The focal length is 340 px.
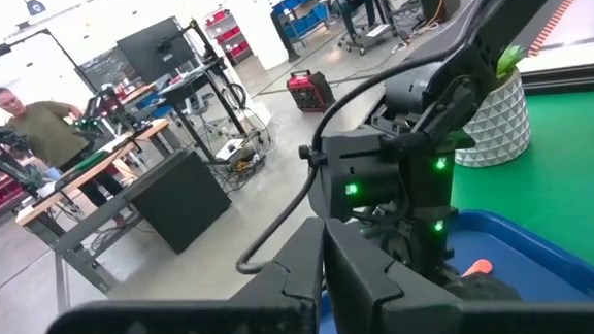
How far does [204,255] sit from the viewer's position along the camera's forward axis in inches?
102.41

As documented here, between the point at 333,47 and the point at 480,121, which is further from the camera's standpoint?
the point at 333,47

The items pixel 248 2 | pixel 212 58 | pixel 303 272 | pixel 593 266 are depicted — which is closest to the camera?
pixel 303 272

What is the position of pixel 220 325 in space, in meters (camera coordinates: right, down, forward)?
(-0.008, 0.017, 0.035)

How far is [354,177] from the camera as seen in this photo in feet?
0.89

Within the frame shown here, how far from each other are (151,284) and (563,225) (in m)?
2.80

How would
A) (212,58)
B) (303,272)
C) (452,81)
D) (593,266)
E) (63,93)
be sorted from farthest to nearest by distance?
(63,93) → (212,58) → (593,266) → (452,81) → (303,272)

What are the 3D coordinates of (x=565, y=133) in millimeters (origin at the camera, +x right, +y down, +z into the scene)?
(439, -55, 547)

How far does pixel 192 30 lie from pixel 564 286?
410.4 cm

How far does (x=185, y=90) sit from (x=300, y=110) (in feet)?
4.66

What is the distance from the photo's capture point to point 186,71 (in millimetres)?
3769

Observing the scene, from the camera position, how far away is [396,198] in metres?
0.29

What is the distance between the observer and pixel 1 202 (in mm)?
4634

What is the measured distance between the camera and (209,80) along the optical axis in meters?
3.56

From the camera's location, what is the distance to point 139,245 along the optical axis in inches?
131.12

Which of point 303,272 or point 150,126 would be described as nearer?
point 303,272

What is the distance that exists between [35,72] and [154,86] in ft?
5.86

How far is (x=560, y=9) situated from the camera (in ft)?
9.78

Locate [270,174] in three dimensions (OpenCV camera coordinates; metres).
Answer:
(-0.253, 0.075, 3.225)

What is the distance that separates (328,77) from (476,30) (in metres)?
4.61

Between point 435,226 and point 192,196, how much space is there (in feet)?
8.99

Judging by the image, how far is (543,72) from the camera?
703 millimetres

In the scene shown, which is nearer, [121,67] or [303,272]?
[303,272]
